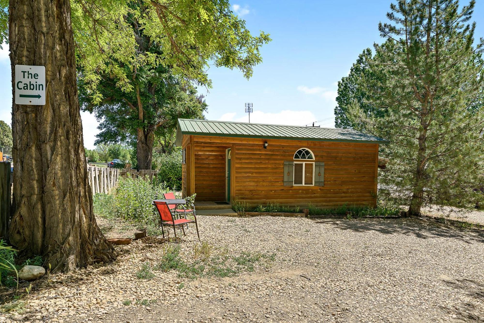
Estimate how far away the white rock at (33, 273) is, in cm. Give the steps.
Endpoints: (18, 273), (45, 273)
Physical size ≈ 31.2 cm
Size in pixels = 45 - 18 = 27 px
Focal length ≈ 270 px
Distance from the camera = focal length * physical size / size in pixels = 270 * 31.2 / 27 = 312.0 cm
